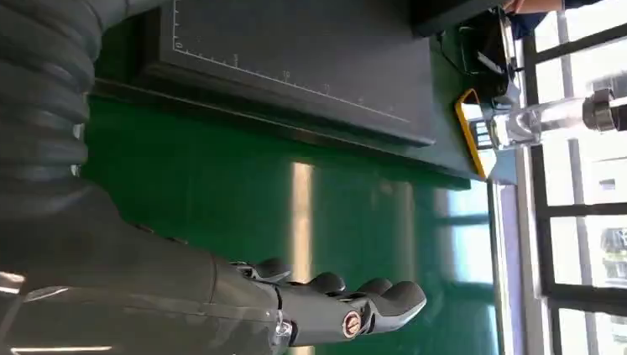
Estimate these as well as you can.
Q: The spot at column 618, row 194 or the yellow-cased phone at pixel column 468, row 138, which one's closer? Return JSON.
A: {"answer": "yellow-cased phone at pixel column 468, row 138"}
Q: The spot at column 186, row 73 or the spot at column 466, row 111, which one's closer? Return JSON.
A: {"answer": "spot at column 186, row 73"}
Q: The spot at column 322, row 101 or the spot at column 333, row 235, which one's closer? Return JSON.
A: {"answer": "spot at column 322, row 101"}
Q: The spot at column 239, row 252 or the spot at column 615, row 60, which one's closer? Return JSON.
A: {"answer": "spot at column 239, row 252"}
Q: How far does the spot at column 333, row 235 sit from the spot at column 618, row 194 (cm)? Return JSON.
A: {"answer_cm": 307.2}
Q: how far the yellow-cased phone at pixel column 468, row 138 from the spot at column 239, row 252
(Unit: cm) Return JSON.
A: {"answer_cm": 46.2}
